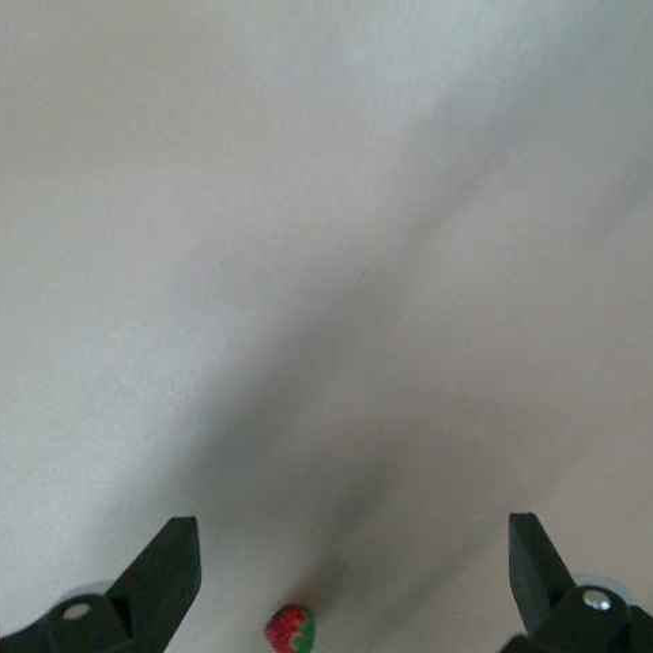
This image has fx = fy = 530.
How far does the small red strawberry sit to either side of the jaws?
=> Approximately 5.2 cm left.
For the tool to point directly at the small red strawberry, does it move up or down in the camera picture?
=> Down, in its own frame.
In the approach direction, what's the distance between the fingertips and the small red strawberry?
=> 16.5 cm.
